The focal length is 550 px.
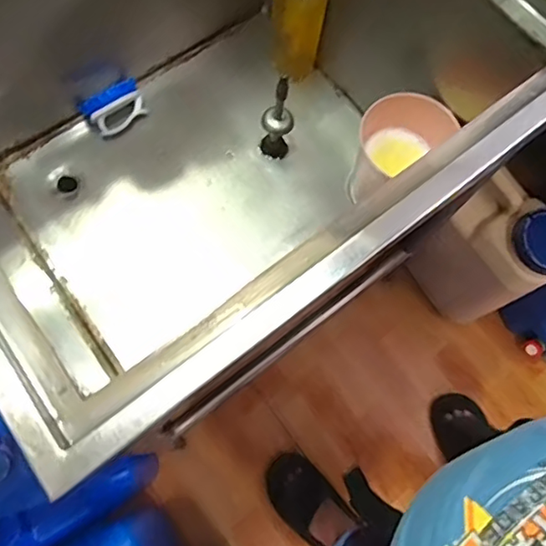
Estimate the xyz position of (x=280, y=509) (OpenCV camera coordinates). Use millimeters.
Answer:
(15, 505, 1245)

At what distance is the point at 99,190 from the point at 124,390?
0.585 meters

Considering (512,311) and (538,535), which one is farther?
(512,311)

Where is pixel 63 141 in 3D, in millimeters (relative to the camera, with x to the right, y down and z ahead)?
(-389, -246, 997)

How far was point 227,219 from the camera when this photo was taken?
0.969 m

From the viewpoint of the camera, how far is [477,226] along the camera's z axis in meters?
1.068

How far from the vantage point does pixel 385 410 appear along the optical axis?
1389 millimetres

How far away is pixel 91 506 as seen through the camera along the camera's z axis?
885mm

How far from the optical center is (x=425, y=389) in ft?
4.602

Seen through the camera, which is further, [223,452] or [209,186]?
[223,452]

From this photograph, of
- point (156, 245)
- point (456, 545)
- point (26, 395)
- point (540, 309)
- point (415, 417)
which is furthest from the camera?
point (415, 417)

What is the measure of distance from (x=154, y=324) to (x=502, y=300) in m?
0.719

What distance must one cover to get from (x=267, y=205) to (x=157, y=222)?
7.72 inches

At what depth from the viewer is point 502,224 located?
109.1 centimetres

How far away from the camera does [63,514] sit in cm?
88.4

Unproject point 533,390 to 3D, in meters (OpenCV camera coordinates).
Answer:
(0.637, 0.282, 1.406)

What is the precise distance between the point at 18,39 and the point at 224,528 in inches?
41.78

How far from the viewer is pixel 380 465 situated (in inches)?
53.55

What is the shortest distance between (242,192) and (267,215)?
0.204ft

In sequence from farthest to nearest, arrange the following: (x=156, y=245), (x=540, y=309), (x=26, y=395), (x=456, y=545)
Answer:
1. (x=540, y=309)
2. (x=156, y=245)
3. (x=26, y=395)
4. (x=456, y=545)

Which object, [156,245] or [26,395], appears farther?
[156,245]

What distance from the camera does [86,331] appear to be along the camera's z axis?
0.886m

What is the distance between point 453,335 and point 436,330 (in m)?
0.042
